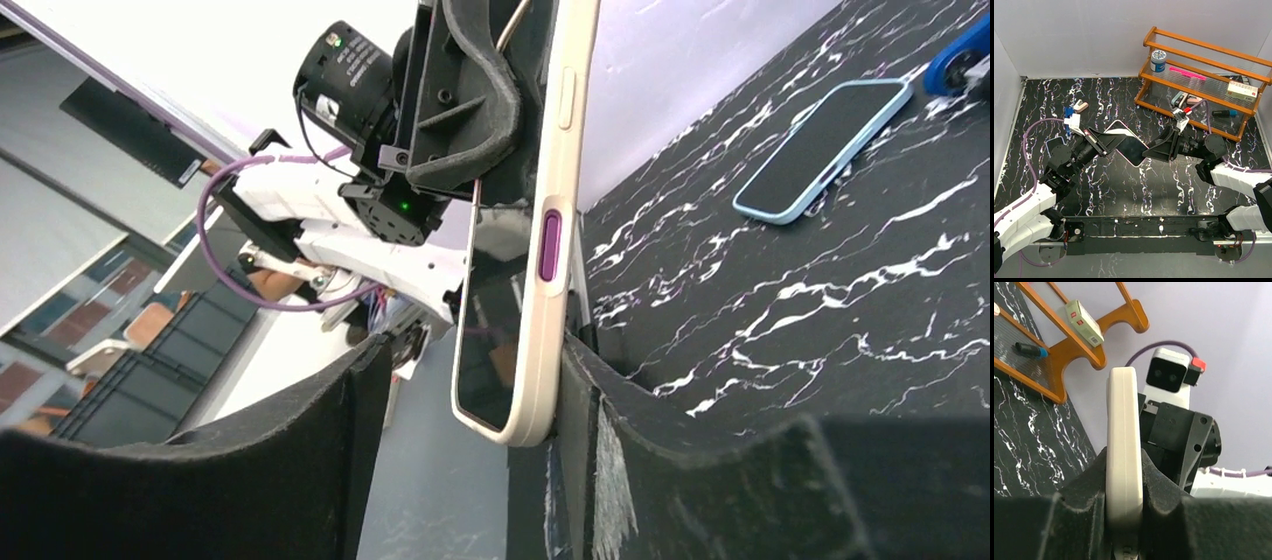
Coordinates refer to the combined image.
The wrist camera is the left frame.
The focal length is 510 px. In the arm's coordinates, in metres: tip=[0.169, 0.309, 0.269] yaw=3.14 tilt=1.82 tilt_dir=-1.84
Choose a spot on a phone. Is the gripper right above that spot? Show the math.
Phone: at (491, 332)
Spot straight below the gripper: (492, 362)
Gap right in the image ~ 0.002 m
Gap up in the image ~ 0.011 m
Image right, in the arm's axes = (cos(yaw), sin(yaw)) = (cos(3.14), sin(3.14)) = (-1.000, 0.002)
Image up, in the arm's axes = (-sin(yaw), cos(yaw)) = (-0.002, -1.000)
Move = gap right * image right + gap up * image up = 0.002 * (-1.000, 0.002) + 0.011 * (-0.002, -1.000) = (-0.002, -0.011) m
New position = tip + move = (0.169, 0.309) + (-0.002, -0.011) = (0.167, 0.298) m
Distance to move = sqrt((-0.002)**2 + (-0.011)**2) = 0.011 m
Lined up (within 0.02 m)? 0.011 < 0.02, so yes
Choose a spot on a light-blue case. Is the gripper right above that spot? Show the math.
Light-blue case: at (823, 149)
Spot straight below the gripper: (492, 362)
Gap right in the image ~ 0.189 m
Gap up in the image ~ 0.308 m
Image right, in the arm's axes = (cos(yaw), sin(yaw)) = (cos(3.14), sin(3.14)) = (-1.000, 0.002)
Image up, in the arm's axes = (-sin(yaw), cos(yaw)) = (-0.002, -1.000)
Move = gap right * image right + gap up * image up = 0.189 * (-1.000, 0.002) + 0.308 * (-0.002, -1.000) = (-0.190, -0.308) m
New position = tip + move = (0.169, 0.309) + (-0.190, -0.308) = (-0.021, 0.001) m
Distance to move = sqrt((-0.190)**2 + (-0.308)**2) = 0.362 m
Lined up (within 0.02 m)? 0.362 >= 0.02, so no
